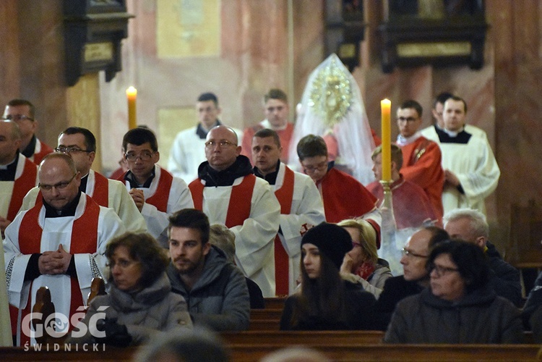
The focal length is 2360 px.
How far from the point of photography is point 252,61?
94.7 ft

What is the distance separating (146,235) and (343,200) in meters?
7.06

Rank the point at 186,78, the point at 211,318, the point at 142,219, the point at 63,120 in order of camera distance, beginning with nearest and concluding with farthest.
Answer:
the point at 211,318, the point at 142,219, the point at 63,120, the point at 186,78

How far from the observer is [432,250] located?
34.5 feet

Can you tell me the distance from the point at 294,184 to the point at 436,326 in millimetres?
6087

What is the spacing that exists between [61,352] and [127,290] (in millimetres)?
590

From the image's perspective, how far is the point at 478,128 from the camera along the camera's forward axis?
80.1ft

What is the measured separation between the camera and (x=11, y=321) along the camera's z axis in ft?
43.5

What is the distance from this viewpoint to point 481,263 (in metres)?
10.3

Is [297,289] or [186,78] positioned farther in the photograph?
[186,78]

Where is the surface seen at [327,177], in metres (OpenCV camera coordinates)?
(0.42, -0.03, 17.58)

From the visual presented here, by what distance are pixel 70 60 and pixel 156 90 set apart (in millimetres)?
9894

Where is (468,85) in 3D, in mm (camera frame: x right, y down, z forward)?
(2135, -1027, 25469)

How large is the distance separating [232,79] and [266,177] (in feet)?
41.5

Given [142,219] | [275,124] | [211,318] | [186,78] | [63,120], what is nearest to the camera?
[211,318]

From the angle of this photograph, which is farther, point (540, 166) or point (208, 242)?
point (540, 166)

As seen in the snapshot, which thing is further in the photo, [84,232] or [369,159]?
[369,159]

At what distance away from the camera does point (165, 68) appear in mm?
29453

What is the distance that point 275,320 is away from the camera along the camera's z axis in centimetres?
1173

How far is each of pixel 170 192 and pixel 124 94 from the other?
47.3 ft

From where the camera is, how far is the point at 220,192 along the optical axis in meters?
15.7

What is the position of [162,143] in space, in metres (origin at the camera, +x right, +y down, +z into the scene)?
(-1.35, -0.46, 29.22)

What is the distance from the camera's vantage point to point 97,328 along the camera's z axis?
10.3m
